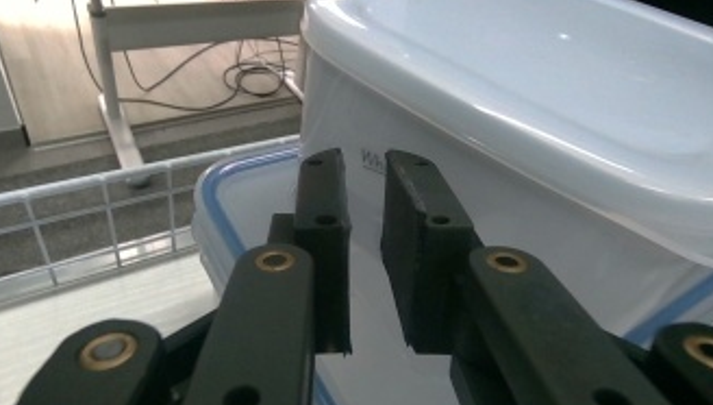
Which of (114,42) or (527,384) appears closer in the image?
(527,384)

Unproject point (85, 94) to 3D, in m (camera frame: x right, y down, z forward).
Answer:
(-0.983, -0.391, 1.655)

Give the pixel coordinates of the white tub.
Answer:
(568,127)

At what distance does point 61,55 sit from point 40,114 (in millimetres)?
423

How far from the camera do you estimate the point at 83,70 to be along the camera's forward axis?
1.77 metres

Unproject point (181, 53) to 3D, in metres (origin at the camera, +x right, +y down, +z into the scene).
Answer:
(-0.757, -0.643, 1.995)

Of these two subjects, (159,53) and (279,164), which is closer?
(279,164)

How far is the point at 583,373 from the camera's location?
5.5 centimetres

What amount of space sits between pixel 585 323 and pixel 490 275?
15 millimetres

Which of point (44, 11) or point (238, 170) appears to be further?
point (44, 11)

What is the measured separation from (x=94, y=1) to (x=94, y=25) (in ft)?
0.24

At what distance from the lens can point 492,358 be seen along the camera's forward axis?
7.2 centimetres

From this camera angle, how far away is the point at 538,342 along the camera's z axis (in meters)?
0.06

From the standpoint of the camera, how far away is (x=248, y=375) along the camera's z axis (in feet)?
0.17

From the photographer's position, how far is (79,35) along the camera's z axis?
1.85 metres

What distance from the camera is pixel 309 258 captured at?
0.07 m

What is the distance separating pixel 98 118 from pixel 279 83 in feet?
2.37

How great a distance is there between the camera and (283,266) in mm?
74
